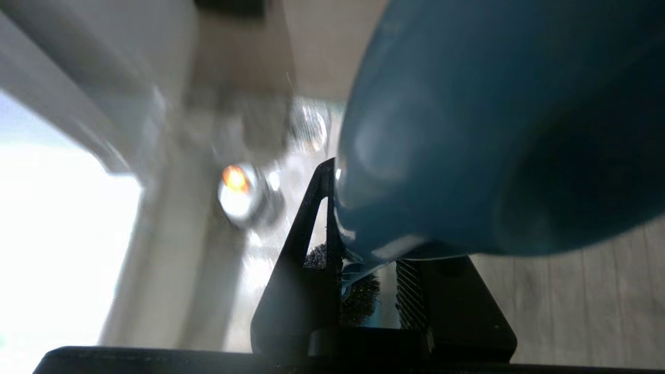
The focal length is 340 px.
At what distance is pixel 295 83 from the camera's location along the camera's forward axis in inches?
28.59

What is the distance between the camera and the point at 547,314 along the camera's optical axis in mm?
691

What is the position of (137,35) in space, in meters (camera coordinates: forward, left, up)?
(0.288, 0.172, 0.131)

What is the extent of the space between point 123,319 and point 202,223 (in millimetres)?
393

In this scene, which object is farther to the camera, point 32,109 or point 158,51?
point 158,51

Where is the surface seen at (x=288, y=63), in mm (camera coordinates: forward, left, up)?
(655, 92, 241)

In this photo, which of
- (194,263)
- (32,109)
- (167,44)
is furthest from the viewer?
(194,263)

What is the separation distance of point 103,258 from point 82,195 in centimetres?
5.9

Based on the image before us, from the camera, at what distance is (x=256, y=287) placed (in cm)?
67.6

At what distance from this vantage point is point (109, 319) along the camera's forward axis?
0.287 meters

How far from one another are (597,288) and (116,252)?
0.899m

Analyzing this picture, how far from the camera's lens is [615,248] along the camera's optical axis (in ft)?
2.509

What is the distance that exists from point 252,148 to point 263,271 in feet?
0.894

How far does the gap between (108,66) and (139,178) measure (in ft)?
0.324

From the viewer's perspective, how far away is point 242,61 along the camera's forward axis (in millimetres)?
663

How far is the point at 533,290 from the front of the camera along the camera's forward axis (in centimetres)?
70.6

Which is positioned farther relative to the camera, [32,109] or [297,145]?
[297,145]

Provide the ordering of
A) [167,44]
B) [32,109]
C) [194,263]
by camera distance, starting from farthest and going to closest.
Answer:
1. [194,263]
2. [167,44]
3. [32,109]

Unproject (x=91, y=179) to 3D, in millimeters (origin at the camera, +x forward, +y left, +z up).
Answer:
(294, 217, 5)

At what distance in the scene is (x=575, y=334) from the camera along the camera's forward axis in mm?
683

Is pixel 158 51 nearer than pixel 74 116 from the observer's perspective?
No

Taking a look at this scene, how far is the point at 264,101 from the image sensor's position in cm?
80.0

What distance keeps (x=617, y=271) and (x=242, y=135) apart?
905mm
